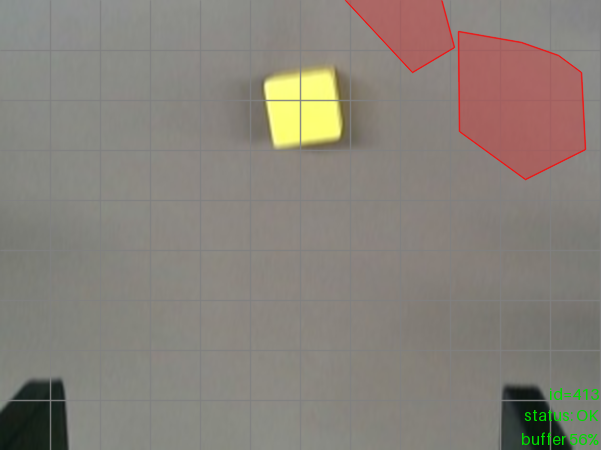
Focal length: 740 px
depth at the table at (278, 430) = 658 millimeters
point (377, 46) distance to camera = 558 millimeters
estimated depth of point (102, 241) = 625 millimeters
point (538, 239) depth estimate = 590 millimeters
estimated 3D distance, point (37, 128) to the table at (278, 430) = 322 millimeters
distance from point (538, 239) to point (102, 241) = 355 millimeters
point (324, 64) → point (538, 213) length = 207 millimeters
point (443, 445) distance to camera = 648 millimeters
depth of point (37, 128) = 602 millimeters
